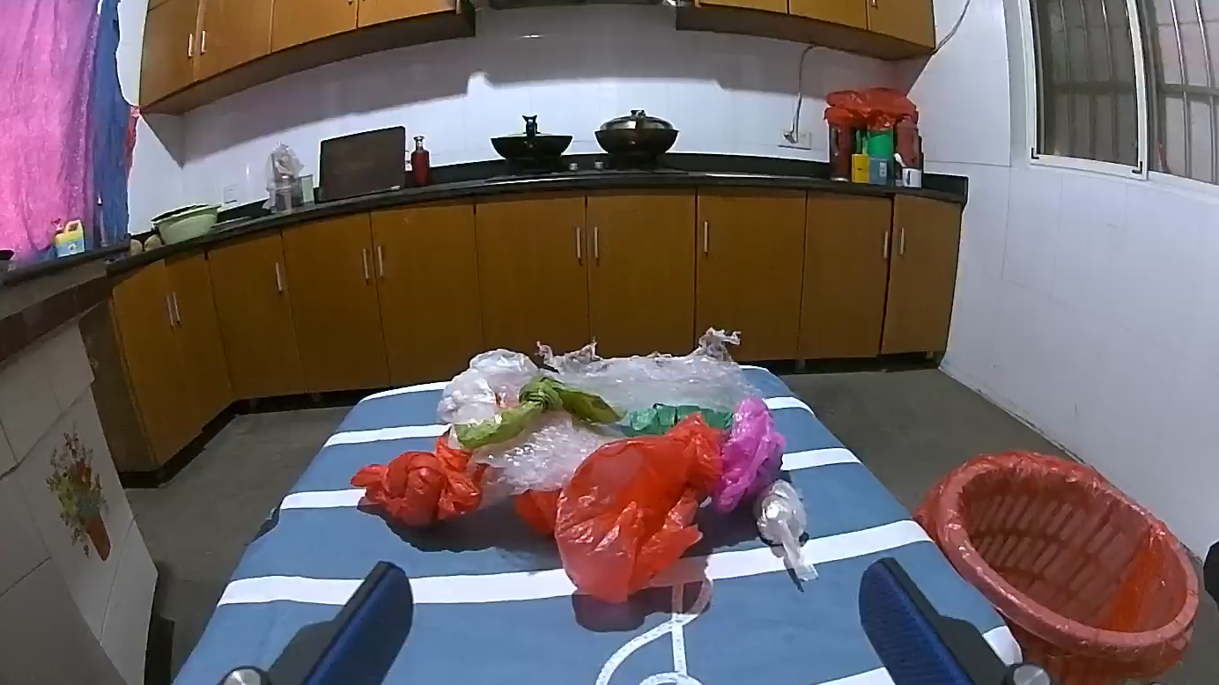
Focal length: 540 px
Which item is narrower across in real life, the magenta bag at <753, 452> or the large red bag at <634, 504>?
the magenta bag
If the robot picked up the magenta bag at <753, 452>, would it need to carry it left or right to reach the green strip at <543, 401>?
left
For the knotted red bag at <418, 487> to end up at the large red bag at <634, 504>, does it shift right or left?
right
